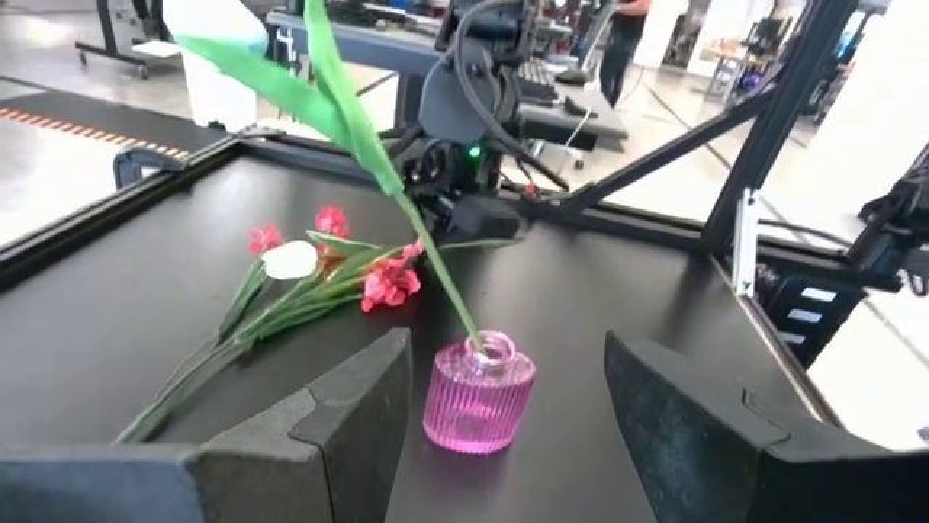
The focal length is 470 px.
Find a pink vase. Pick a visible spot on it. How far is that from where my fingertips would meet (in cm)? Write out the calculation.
Where the fingertips would meet: at (512, 348), depth ≈ 11.0 cm
Pink vase: at (479, 395), depth ≈ 30.3 cm
Forward = object depth - fingertip depth = 30.3 - 11.0 = 19.3 cm
Right of the fingertips ≈ -0.3 cm
Down from the fingertips ≈ 6.4 cm
Distance = √(forward² + right² + down²) = √(19.3² + (-0.3)² + 6.4²) = 20.3 cm
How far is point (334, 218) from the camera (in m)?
0.571
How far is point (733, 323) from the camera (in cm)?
53.9
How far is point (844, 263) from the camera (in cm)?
70.2
